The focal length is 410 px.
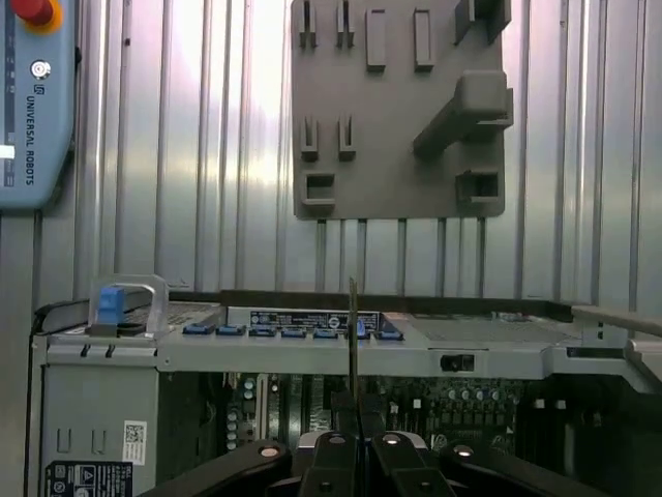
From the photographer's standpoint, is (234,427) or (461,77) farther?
(234,427)

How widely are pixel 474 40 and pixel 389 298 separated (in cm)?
26.7

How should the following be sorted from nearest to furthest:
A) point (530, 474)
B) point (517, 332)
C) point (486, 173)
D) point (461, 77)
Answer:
point (530, 474) < point (461, 77) < point (517, 332) < point (486, 173)

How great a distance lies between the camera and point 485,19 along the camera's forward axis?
399 millimetres

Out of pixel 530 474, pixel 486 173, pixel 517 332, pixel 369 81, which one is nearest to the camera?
pixel 530 474

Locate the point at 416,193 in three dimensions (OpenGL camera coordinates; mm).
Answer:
(85, 60, -400)

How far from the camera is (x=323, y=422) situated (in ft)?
1.239

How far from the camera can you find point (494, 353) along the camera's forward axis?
9.31 inches

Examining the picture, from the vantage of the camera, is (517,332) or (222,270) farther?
(222,270)

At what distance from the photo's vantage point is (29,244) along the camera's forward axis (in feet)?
1.297

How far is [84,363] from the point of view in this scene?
231 millimetres

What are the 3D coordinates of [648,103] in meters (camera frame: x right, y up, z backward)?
(0.324, 0.154, -0.411)

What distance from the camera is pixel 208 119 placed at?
40.2cm

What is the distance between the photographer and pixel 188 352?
0.232 m

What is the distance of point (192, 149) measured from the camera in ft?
1.319

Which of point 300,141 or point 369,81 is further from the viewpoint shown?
point 369,81

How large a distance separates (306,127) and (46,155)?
23.6 cm

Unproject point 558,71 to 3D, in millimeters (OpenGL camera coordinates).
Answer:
(232, 185, -411)

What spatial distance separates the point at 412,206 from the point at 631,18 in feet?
0.976

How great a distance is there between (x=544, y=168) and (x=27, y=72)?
1.624ft

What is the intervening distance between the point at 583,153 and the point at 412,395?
0.296m

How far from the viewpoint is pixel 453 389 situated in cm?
37.9

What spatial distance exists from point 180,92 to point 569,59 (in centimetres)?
39.2
